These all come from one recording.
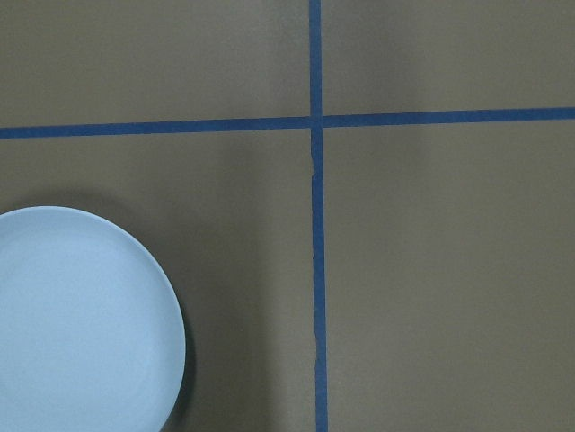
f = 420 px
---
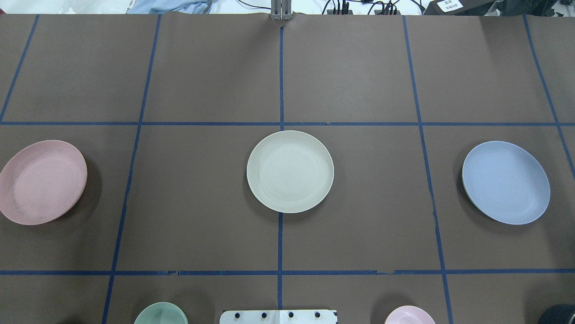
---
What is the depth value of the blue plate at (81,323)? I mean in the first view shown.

36.2 centimeters

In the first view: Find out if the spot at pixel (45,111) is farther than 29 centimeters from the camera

Yes

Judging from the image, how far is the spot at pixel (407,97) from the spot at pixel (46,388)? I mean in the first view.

40.1 centimeters

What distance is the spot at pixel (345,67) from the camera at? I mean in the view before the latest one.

35.3 centimeters

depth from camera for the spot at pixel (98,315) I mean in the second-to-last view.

36.2 centimeters

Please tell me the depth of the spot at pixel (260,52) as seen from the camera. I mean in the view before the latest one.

35.7 centimeters

